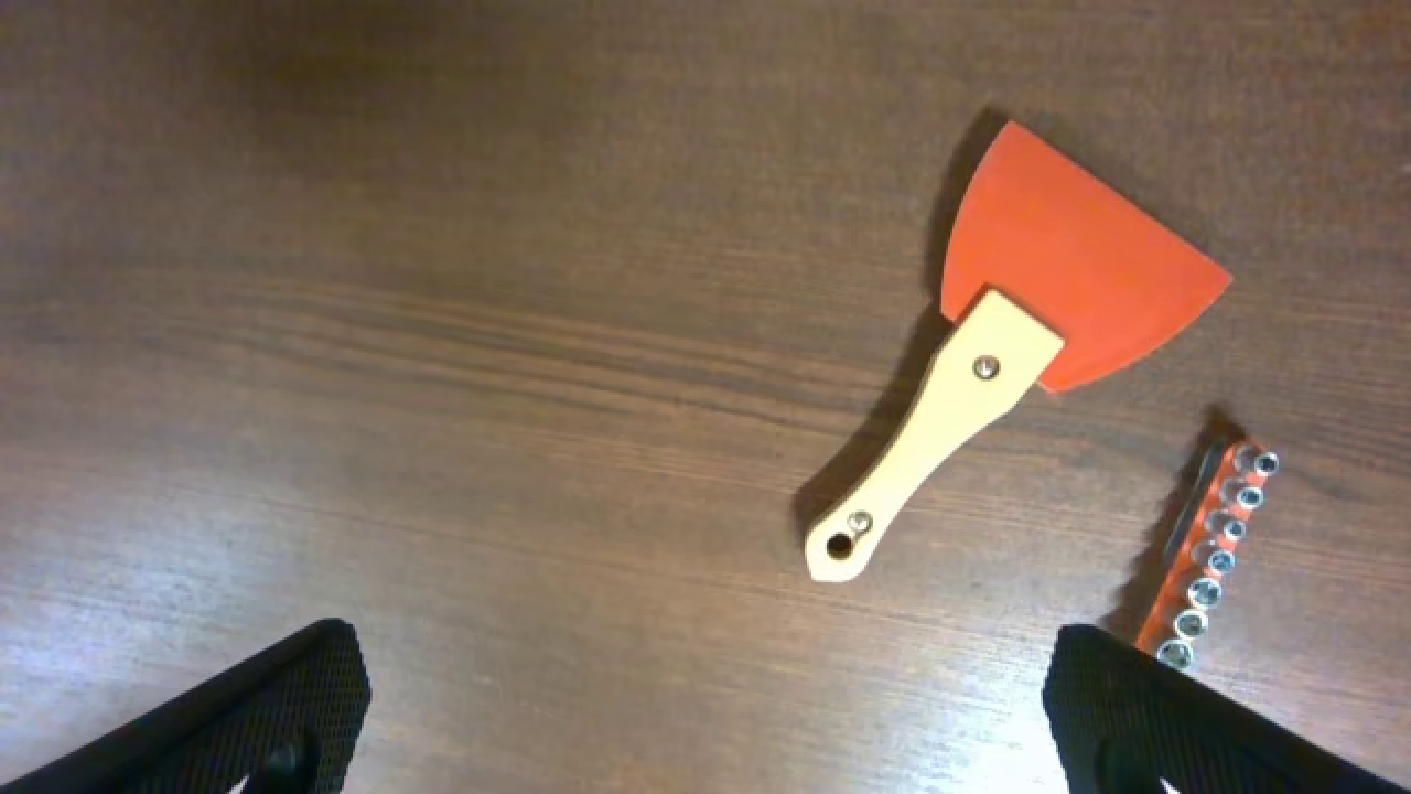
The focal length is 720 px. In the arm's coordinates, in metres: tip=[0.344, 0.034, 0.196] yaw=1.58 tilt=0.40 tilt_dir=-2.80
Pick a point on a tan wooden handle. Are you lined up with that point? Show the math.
Tan wooden handle: pixel (993, 360)
Going straight down, the gripper lands at: (770, 454)
Gap right in the picture ≈ 0.084 m
Gap up in the picture ≈ 0.040 m
Picture right, in the arm's axes = (cos(yaw), sin(yaw)) = (cos(1.58), sin(1.58)) = (-0.009, 1.000)
Picture up, in the arm's axes = (-sin(yaw), cos(yaw)) = (-1.000, -0.009)
Move = gap right · picture right + gap up · picture up = 0.084 · (-0.009, 1.000) + 0.040 · (-1.000, -0.009) = (-0.041, 0.084) m
Goal = tip + move = (0.344, 0.034) + (-0.041, 0.084) = (0.303, 0.118) m
Length of the move = √((-0.041)² + 0.084²) = 0.093 m
Lined up (within 0.02 m)? 0.093 ≥ 0.02, so no
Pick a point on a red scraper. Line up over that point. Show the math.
Red scraper: pixel (1074, 285)
Going straight down, the gripper lands at: (770, 454)
Gap right in the picture ≈ 0.113 m
Gap up in the picture ≈ 0.068 m
Picture right, in the arm's axes = (cos(yaw), sin(yaw)) = (cos(1.58), sin(1.58)) = (-0.009, 1.000)
Picture up, in the arm's axes = (-sin(yaw), cos(yaw)) = (-1.000, -0.009)
Move = gap right · picture right + gap up · picture up = 0.113 · (-0.009, 1.000) + 0.068 · (-1.000, -0.009) = (-0.069, 0.112) m
Goal = tip + move = (0.344, 0.034) + (-0.069, 0.112) = (0.275, 0.146) m
Length of the move = √((-0.069)² + 0.112²) = 0.132 m
Lined up before the move (within 0.02 m)? 0.132 ≥ 0.02, so no
